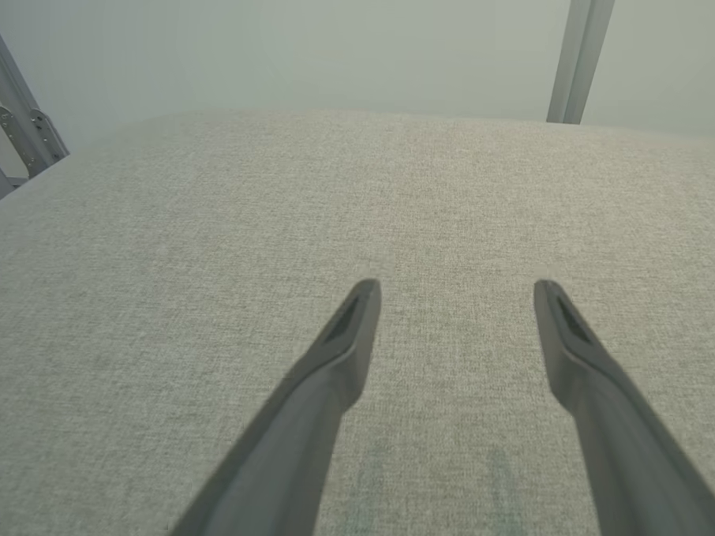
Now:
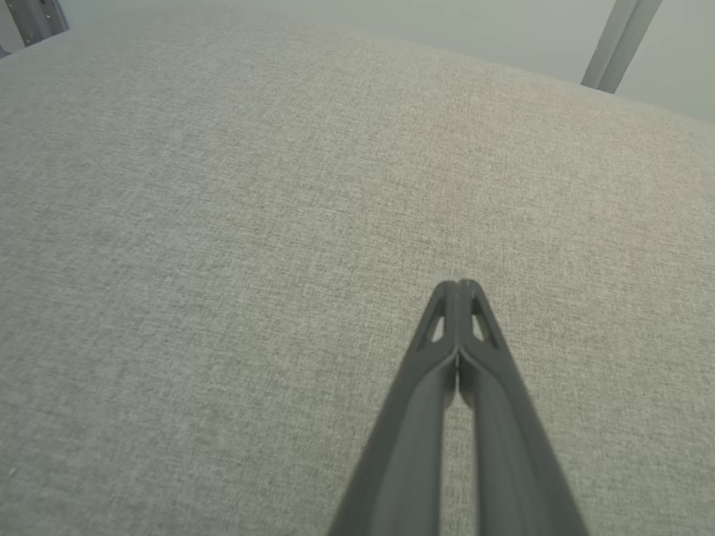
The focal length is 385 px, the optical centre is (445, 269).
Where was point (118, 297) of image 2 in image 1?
[121, 418]
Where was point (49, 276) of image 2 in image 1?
[58, 407]
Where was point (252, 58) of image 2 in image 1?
[227, 161]
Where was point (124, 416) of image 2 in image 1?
[135, 533]
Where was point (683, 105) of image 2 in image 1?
[649, 115]
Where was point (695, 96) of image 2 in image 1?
[659, 104]
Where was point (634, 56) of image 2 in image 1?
[592, 79]
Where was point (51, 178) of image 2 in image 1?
[53, 312]
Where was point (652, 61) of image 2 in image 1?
[610, 81]
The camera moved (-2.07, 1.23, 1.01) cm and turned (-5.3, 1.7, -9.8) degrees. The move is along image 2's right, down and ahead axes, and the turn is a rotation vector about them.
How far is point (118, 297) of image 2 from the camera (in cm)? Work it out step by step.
Match in image 1: (121, 418)
Lens distortion: too large to triangulate
Depth: about 13.9 cm
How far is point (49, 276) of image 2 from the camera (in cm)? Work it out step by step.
Match in image 1: (58, 407)
Lens distortion: too large to triangulate
Depth: about 13.9 cm
